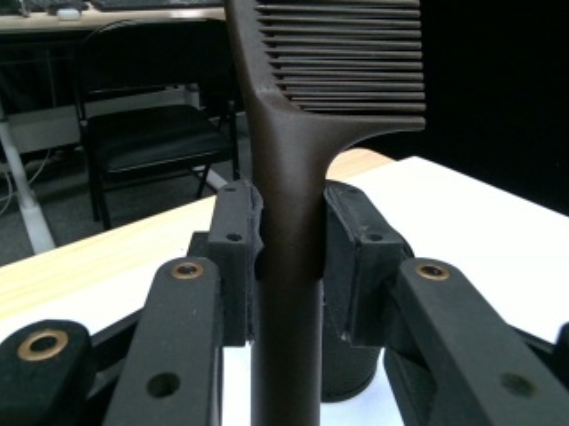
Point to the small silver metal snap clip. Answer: I'd need a view that shows the small silver metal snap clip, and this one doesn't.
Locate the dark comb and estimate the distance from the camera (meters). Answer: column 303, row 178, 0.10 m
